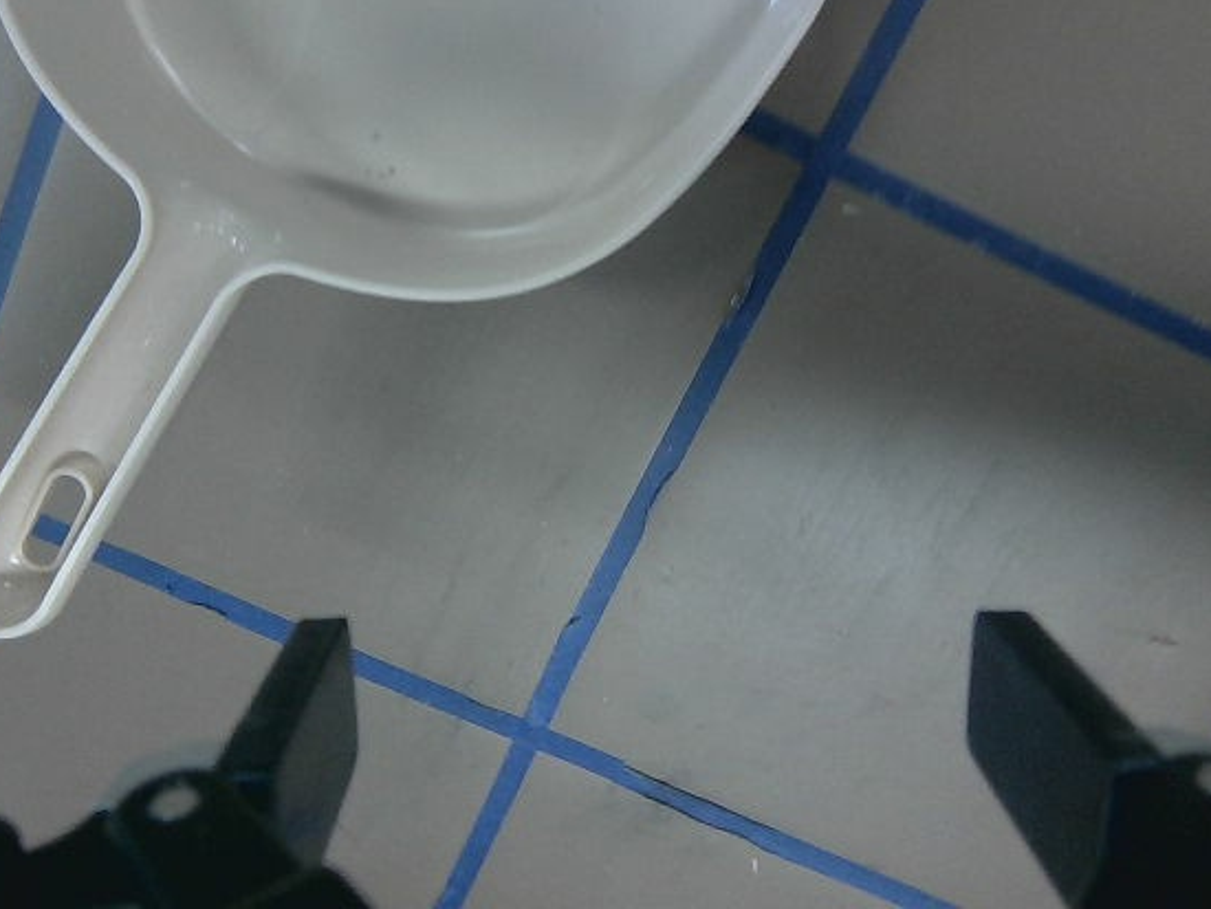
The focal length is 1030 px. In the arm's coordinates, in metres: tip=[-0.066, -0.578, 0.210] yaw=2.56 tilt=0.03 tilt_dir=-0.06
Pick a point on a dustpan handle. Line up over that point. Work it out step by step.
Dustpan handle: pixel (80, 452)
Where the gripper would land: (646, 362)
Gap right in the picture ≈ -0.156 m
Gap up in the picture ≈ -0.007 m
Picture right, in the arm's axes = (cos(yaw), sin(yaw)) = (cos(2.56), sin(2.56)) = (-0.836, 0.549)
Picture up, in the arm's axes = (-sin(yaw), cos(yaw)) = (-0.549, -0.836)
Move = gap right · picture right + gap up · picture up = -0.156 · (-0.836, 0.549) + (-0.007) · (-0.549, -0.836) = (0.134, -0.080) m
Target = tip + move = (-0.066, -0.578) + (0.134, -0.080) = (0.068, -0.658) m
Distance to move = √(0.134² + (-0.080)²) = 0.156 m
Already lined up (within 0.02 m)? 0.156 ≥ 0.02, so no
